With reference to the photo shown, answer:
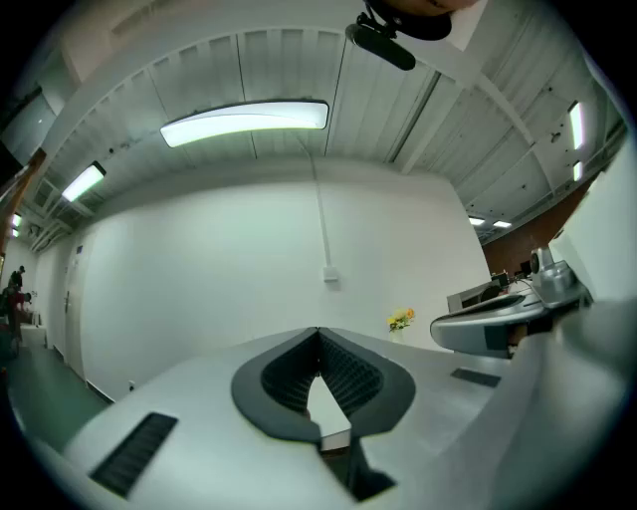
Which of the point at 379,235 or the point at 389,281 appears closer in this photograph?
the point at 389,281

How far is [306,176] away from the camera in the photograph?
133.7cm

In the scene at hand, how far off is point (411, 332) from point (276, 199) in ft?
4.861

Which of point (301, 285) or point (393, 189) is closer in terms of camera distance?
point (301, 285)

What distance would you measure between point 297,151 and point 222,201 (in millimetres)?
920

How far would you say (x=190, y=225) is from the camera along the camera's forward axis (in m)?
1.044

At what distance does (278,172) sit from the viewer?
1.327m

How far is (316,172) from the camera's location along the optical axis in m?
1.369

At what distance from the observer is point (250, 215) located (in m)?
1.124

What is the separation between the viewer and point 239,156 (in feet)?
4.378

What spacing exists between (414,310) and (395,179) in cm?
135.8

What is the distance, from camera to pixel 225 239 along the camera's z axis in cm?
103.1

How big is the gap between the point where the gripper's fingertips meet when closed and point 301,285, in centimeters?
88.1

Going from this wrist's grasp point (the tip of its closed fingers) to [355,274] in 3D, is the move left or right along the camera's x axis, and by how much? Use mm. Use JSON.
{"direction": "right", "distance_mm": 253}

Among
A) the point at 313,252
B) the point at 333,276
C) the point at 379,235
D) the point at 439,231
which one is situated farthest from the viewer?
the point at 439,231

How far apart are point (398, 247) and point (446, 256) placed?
0.570 metres

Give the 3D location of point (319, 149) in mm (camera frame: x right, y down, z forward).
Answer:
(14, -1119, 1420)

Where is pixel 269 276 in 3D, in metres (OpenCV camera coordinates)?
(-0.330, 0.148, 0.970)

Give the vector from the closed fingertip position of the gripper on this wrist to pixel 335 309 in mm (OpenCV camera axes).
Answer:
(104, 303, 824)

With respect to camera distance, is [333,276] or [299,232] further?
[299,232]

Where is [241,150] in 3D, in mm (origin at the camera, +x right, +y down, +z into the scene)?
(-799, -1071, 1274)

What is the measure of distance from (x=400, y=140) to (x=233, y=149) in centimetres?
182.5

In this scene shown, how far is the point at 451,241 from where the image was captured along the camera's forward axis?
1.261 m

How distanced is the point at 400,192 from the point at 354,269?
1.033m

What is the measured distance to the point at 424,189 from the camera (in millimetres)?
1495

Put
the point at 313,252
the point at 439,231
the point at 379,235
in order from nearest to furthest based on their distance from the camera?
the point at 313,252 < the point at 379,235 < the point at 439,231

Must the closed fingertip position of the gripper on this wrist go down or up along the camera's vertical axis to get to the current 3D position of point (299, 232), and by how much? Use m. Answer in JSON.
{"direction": "up", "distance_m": 0.216}
